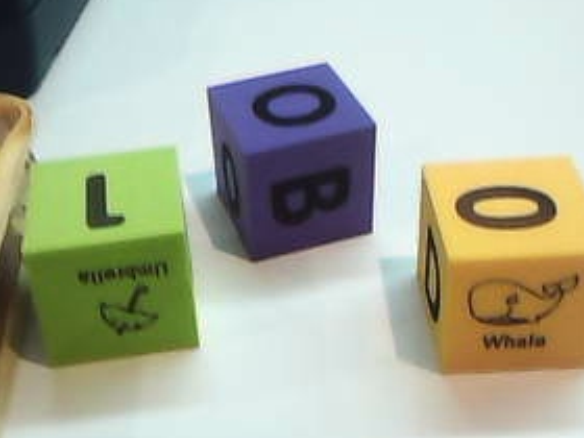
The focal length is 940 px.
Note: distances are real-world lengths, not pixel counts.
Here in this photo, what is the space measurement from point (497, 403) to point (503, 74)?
0.210 meters

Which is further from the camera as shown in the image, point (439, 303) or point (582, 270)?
point (439, 303)

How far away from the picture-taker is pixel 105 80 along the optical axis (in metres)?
0.475

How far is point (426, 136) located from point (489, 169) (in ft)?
0.359

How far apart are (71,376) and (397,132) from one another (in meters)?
0.187

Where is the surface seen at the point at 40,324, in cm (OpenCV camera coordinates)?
(-8.1, 3.4, 30.8)

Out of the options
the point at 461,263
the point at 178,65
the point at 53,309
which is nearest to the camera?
the point at 461,263

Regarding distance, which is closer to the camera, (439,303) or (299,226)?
(439,303)

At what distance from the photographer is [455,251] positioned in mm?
285

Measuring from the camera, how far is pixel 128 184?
0.315m

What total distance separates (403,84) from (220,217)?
131mm

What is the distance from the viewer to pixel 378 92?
1.491ft

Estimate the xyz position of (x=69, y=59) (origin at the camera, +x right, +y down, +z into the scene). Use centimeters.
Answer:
(-11.8, -8.5, 49.5)

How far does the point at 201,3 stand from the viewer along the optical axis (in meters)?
0.542

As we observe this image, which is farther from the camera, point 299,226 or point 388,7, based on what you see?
point 388,7

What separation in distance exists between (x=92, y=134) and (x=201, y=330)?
0.143m

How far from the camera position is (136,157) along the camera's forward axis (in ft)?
1.072

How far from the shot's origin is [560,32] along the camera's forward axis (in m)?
0.495

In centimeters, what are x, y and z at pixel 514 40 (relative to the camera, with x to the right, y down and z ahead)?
(11.5, -9.3, 48.9)

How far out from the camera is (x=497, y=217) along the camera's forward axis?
0.296m

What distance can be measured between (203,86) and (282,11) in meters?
0.090

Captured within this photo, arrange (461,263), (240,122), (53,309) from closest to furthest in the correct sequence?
(461,263) < (53,309) < (240,122)

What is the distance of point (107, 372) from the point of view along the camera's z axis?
319 mm
